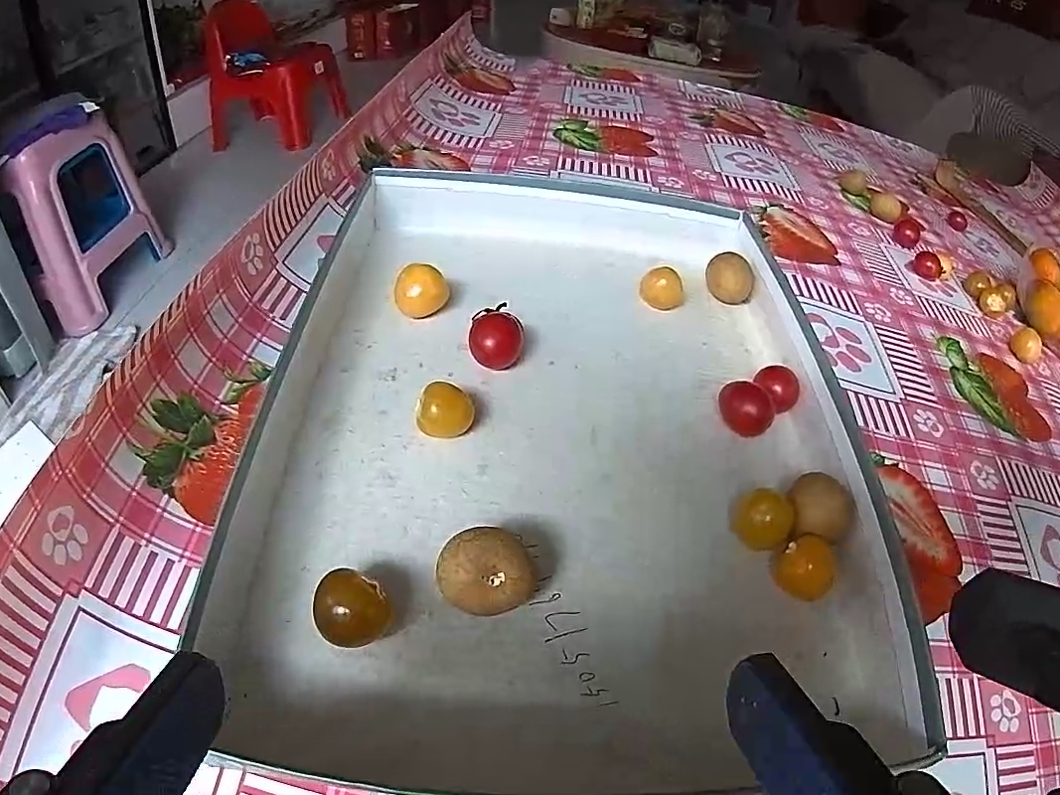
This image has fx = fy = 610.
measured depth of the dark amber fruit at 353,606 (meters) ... 0.162
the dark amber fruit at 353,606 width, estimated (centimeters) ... 2.2
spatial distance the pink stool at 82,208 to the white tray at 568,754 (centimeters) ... 150.7
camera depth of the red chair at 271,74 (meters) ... 1.547
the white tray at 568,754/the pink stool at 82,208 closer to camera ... white tray
